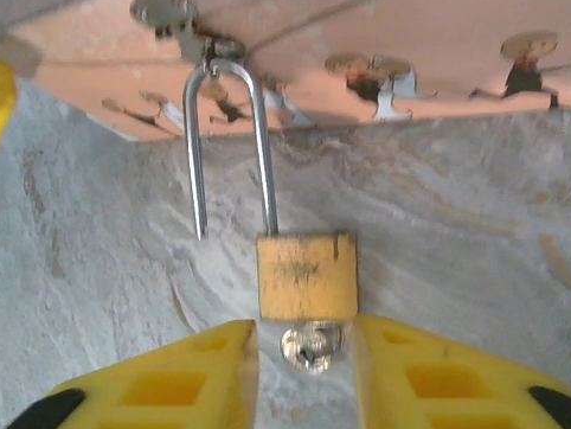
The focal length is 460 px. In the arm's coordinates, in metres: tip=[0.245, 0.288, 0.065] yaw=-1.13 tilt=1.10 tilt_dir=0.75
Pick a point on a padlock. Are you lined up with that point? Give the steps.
Padlock: at (306, 275)
Spot straight below the gripper: (396, 370)
Offset right in the picture ≈ -0.016 m
Offset up in the picture ≈ 0.023 m
Picture right, in the arm's axes = (cos(yaw), sin(yaw)) = (cos(-1.13), sin(-1.13)) = (0.427, -0.904)
Picture up, in the arm's axes = (-sin(yaw), cos(yaw)) = (0.904, 0.427)
Move = offset right * picture right + offset up * picture up = -0.016 * (0.427, -0.904) + 0.023 * (0.904, 0.427) = (0.014, 0.024) m
Target = tip + move = (0.245, 0.288) + (0.014, 0.024) = (0.259, 0.312) m
Length of the move = sqrt(0.014^2 + 0.024^2) = 0.028 m
Lined up (within 0.02 m)? 0.028 >= 0.02, so no
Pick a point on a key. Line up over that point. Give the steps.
Key: at (309, 345)
Spot straight below the gripper: (396, 370)
Offset right in the picture ≈ -0.026 m
Offset up in the picture ≈ 0.009 m
Picture right, in the arm's axes = (cos(yaw), sin(yaw)) = (cos(-1.13), sin(-1.13)) = (0.427, -0.904)
Picture up, in the arm's axes = (-sin(yaw), cos(yaw)) = (0.904, 0.427)
Move = offset right * picture right + offset up * picture up = -0.026 * (0.427, -0.904) + 0.009 * (0.904, 0.427) = (-0.003, 0.027) m
Target = tip + move = (0.245, 0.288) + (-0.003, 0.027) = (0.242, 0.315) m
Length of the move = sqrt((-0.003)^2 + 0.027^2) = 0.027 m
Lined up before moving (within 0.02 m)? 0.027 >= 0.02, so no
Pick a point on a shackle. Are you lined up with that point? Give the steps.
Shackle: at (265, 171)
Spot straight below the gripper: (396, 370)
Offset right in the picture ≈ -0.023 m
Offset up in the picture ≈ 0.055 m
Picture right, in the arm's axes = (cos(yaw), sin(yaw)) = (cos(-1.13), sin(-1.13)) = (0.427, -0.904)
Picture up, in the arm's axes = (-sin(yaw), cos(yaw)) = (0.904, 0.427)
Move = offset right * picture right + offset up * picture up = -0.023 * (0.427, -0.904) + 0.055 * (0.904, 0.427) = (0.040, 0.044) m
Target = tip + move = (0.245, 0.288) + (0.040, 0.044) = (0.285, 0.332) m
Length of the move = sqrt(0.040^2 + 0.044^2) = 0.059 m
Lined up (within 0.02 m)? 0.059 >= 0.02, so no
